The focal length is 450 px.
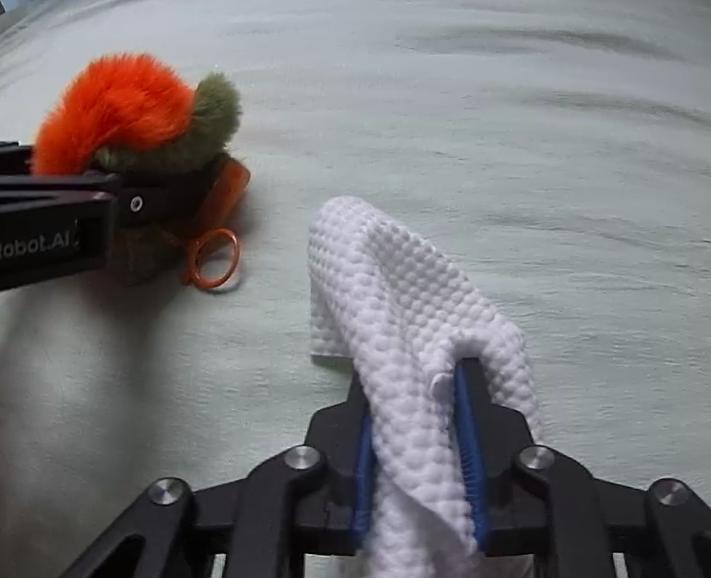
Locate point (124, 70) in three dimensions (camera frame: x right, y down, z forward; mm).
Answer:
(-86, -75, 130)

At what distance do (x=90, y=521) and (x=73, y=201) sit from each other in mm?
93

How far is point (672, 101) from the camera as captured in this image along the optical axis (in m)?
0.174

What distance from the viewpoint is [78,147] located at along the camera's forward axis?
12.0 cm

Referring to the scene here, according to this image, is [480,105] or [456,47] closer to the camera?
[480,105]

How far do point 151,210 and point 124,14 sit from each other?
13.34 inches

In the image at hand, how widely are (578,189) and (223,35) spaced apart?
0.801 feet

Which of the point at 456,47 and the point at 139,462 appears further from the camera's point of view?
the point at 456,47

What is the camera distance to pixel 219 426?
4.72 inches

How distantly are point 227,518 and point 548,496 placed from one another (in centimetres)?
5.7

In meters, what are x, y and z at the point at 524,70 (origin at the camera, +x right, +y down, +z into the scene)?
(0.084, -0.112, 0.196)

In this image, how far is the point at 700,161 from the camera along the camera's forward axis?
0.151 m

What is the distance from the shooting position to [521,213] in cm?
14.7

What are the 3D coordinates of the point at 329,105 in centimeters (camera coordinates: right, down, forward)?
(-1.4, -8.4, 19.3)

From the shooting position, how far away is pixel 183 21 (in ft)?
0.938

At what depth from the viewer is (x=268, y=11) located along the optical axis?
270 millimetres

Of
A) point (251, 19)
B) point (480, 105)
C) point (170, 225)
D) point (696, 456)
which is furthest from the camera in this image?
point (251, 19)

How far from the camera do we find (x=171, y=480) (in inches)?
2.91

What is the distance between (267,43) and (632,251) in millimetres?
232

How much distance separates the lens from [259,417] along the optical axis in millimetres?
120

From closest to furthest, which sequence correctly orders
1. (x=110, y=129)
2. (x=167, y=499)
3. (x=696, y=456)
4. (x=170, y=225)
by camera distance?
(x=167, y=499), (x=696, y=456), (x=110, y=129), (x=170, y=225)

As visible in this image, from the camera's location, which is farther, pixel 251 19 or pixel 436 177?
pixel 251 19

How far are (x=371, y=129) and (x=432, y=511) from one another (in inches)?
5.95
